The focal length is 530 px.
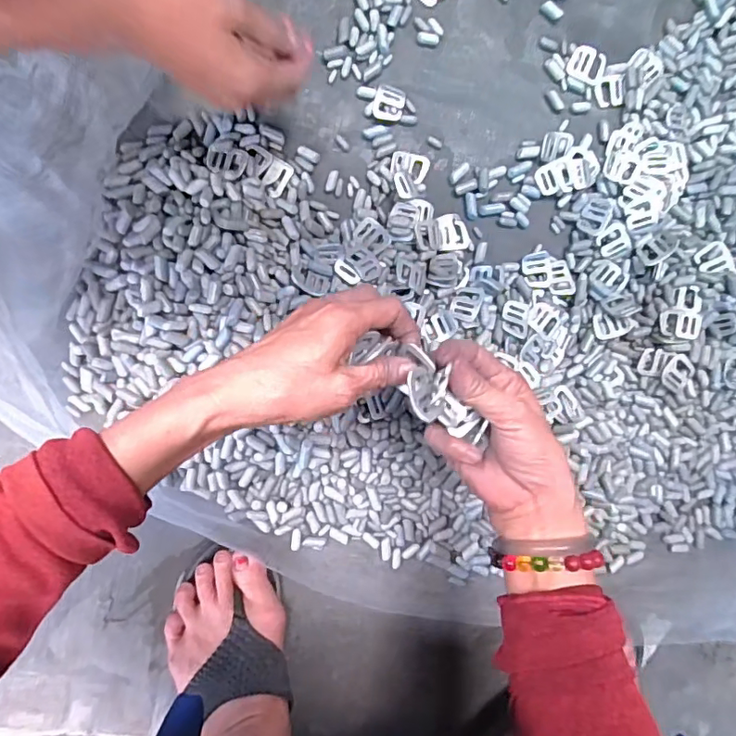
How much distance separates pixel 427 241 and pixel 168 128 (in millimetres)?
241

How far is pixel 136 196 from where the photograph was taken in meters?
0.431

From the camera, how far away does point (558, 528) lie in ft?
1.054

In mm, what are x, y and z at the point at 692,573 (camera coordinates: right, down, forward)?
(313, 198, 508)

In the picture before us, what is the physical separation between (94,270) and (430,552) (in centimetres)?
38.0

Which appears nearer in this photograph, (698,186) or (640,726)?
(640,726)

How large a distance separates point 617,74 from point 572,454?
350mm

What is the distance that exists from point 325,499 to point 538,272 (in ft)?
0.928

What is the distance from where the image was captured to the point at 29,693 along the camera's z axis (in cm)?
43.2

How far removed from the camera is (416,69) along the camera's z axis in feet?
1.544

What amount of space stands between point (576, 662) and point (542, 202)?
0.376 metres

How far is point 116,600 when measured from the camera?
1.473ft

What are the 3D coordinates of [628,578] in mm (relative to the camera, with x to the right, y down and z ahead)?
(250, 202, 506)

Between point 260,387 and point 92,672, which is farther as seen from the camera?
point 92,672

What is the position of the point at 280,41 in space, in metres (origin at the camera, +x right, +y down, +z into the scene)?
(-0.059, -0.220, 0.354)

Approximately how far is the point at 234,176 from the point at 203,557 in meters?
0.325

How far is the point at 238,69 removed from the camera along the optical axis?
13.21 inches

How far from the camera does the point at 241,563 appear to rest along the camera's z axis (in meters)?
0.445

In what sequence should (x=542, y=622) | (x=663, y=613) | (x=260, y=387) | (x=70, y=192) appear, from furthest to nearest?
(x=663, y=613), (x=70, y=192), (x=542, y=622), (x=260, y=387)

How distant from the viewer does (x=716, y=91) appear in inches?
19.53

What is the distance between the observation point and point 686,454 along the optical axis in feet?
1.644

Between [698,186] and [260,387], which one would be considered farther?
[698,186]

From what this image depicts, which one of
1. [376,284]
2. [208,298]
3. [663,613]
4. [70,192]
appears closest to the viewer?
[70,192]
